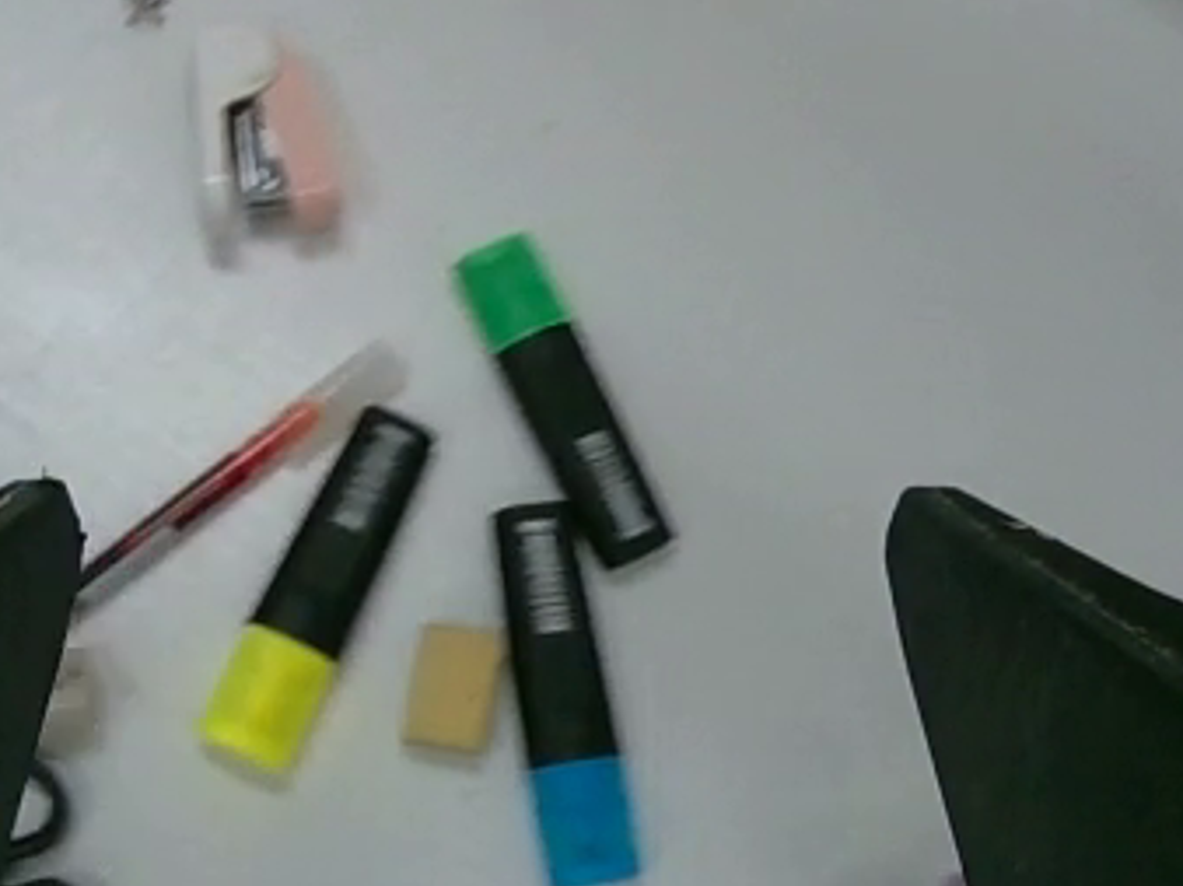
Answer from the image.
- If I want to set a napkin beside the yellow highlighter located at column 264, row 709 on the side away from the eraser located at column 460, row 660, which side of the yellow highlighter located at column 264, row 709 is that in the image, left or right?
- left
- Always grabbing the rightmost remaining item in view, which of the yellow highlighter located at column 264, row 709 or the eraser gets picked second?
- the yellow highlighter
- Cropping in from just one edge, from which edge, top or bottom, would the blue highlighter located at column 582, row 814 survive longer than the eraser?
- top
